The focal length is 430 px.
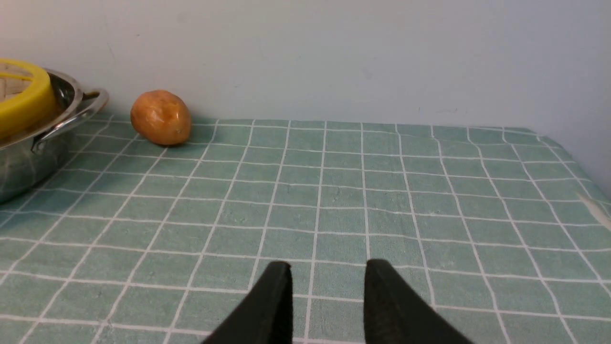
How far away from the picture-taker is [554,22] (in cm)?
47.1

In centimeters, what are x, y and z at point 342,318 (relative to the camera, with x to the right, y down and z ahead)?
(2.0, 9.6, 30.0)

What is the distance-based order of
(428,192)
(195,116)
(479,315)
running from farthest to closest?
(195,116) > (428,192) > (479,315)

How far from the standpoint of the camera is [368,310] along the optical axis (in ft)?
0.37

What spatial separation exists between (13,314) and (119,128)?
0.30m

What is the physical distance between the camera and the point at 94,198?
0.42 metres

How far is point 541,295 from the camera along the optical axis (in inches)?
12.39

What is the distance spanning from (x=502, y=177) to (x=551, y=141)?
12.2cm

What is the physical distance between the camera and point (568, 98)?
1.706 ft

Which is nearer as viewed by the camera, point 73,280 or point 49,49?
point 73,280

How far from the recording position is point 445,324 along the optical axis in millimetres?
83

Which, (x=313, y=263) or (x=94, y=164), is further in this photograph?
(x=94, y=164)

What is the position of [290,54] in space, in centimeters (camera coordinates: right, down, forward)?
(-2.9, -14.8, 51.3)

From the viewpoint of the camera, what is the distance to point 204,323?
296 millimetres

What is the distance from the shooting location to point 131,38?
518 millimetres

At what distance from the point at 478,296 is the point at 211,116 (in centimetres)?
39.9

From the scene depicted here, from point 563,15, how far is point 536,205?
215 mm
